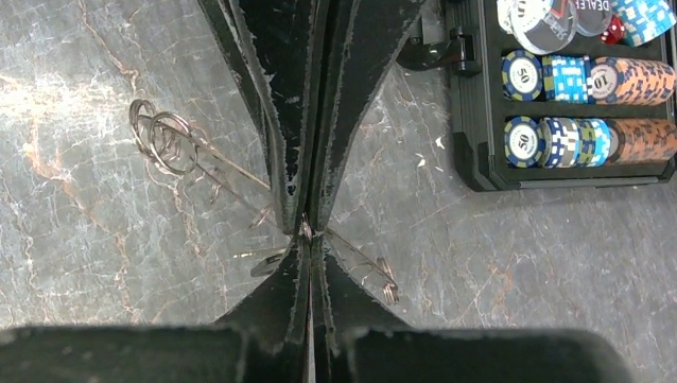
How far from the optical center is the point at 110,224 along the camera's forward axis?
0.980 feet

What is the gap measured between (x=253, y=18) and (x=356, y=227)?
289 millimetres

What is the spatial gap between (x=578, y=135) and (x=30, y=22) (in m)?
0.400

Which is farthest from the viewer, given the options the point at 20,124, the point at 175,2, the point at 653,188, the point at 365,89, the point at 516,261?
the point at 653,188

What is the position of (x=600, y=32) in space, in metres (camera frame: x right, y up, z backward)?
(0.216, 0.132, -0.388)

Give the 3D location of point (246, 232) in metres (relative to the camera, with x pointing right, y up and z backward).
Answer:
(-0.067, -0.030, -0.331)

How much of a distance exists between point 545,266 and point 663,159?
0.440ft

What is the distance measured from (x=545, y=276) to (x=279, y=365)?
17.13 inches

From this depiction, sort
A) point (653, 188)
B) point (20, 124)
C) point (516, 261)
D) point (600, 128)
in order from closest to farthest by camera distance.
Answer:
1. point (20, 124)
2. point (600, 128)
3. point (516, 261)
4. point (653, 188)

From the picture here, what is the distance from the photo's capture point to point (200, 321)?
31.6 cm

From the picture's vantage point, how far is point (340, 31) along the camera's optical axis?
0.088 m

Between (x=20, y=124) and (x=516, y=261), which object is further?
(x=516, y=261)

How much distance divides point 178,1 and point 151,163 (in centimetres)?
11.9

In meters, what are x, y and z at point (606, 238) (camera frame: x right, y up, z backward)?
(0.261, -0.046, -0.459)

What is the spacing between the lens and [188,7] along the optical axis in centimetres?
32.5

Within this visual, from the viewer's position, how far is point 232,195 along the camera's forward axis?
0.329 m

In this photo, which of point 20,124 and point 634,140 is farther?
point 634,140

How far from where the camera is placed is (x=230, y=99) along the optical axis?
0.332 meters

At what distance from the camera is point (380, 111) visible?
1.234 feet

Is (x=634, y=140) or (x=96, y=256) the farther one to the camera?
(x=634, y=140)

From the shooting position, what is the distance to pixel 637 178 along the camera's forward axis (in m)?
0.406

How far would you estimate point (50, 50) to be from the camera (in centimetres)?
29.1

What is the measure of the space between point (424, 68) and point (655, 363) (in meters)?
0.383
